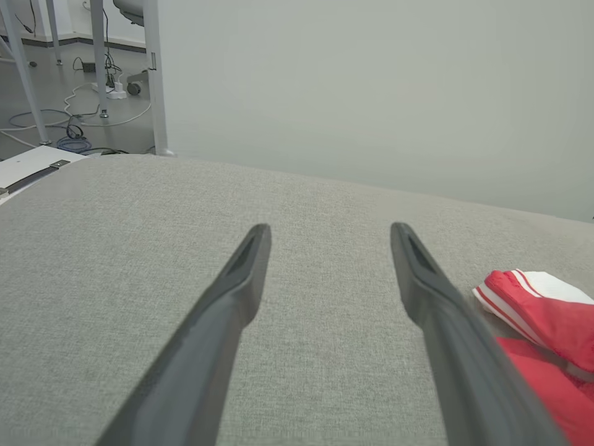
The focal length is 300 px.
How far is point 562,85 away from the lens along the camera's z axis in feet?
1.895

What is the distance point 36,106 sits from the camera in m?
1.104

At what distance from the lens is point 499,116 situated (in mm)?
628

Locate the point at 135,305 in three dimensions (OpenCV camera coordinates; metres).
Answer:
(-0.129, 0.066, 0.252)

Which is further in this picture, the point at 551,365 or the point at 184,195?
the point at 184,195

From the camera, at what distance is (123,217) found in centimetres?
33.7

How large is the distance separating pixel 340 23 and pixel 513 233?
0.480 meters

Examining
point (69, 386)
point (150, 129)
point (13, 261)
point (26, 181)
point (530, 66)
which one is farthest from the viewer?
point (150, 129)

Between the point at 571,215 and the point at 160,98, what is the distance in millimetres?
1087

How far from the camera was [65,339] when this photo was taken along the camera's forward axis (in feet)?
0.736

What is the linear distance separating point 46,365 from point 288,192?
0.988 feet

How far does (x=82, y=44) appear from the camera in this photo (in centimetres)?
254.5

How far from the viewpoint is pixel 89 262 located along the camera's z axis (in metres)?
0.283

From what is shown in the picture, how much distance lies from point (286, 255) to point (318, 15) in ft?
1.593

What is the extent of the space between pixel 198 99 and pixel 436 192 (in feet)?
2.005

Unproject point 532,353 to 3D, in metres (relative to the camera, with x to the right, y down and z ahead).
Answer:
(0.197, 0.110, 0.238)

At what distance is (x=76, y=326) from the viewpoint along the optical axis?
0.764 feet

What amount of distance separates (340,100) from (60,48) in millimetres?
2813

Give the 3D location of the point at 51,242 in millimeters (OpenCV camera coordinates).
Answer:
(-235, 19, 299)

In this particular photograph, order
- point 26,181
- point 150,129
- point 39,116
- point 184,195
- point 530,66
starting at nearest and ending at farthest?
point 184,195 < point 530,66 < point 26,181 < point 39,116 < point 150,129

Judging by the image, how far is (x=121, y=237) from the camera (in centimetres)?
31.3

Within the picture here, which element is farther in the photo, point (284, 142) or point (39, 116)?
point (39, 116)

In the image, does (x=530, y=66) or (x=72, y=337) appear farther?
(x=530, y=66)
